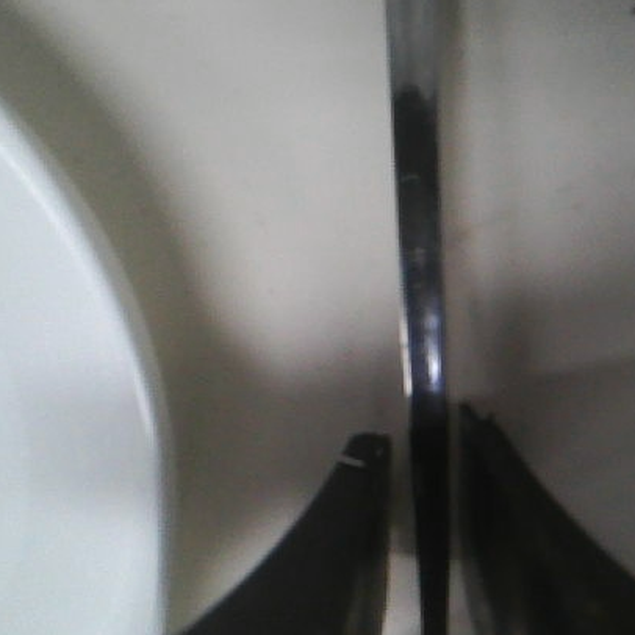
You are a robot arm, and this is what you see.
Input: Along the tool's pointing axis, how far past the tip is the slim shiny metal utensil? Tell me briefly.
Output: Close to 1.8 centimetres.
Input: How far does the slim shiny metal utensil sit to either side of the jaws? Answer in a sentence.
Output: It comes to 0.2 centimetres left.
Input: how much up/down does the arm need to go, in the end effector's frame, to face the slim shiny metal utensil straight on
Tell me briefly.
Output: About 4.3 centimetres up.
